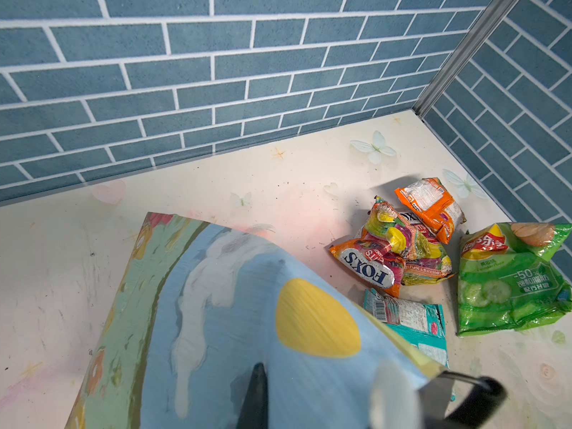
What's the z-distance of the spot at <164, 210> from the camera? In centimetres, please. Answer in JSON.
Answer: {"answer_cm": 41.2}
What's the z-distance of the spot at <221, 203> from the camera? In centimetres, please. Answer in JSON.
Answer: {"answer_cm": 44.5}
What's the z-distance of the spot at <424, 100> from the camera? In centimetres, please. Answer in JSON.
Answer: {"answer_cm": 77.4}
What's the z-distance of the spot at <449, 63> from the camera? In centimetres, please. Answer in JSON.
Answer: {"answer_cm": 69.6}
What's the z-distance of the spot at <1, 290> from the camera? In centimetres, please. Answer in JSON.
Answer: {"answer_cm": 29.4}
